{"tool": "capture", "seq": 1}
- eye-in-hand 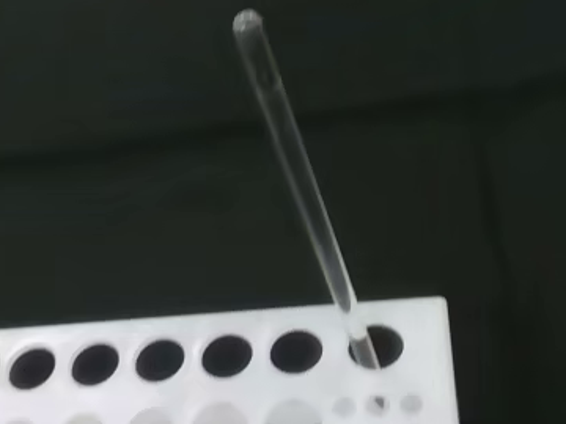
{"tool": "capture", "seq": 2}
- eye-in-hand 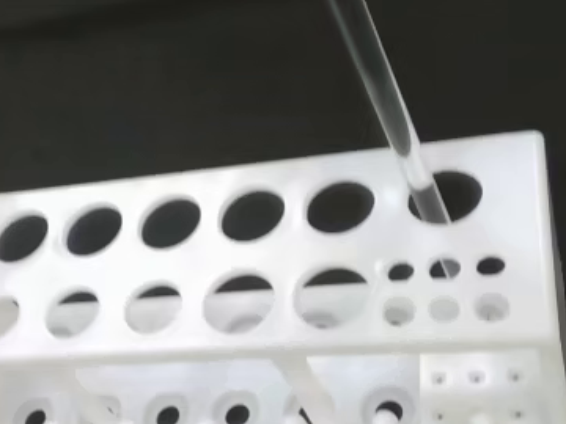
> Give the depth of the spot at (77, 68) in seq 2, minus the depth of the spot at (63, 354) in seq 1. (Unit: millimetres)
109mm
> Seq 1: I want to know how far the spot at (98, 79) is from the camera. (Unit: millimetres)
652mm
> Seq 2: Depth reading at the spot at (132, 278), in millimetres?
304mm
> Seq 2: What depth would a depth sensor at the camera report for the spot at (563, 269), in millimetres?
363mm
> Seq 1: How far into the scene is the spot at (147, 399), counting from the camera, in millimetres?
382mm
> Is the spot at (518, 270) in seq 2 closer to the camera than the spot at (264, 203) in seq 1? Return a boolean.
true
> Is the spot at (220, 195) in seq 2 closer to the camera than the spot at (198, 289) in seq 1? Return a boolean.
true
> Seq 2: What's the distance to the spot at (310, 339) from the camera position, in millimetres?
271mm
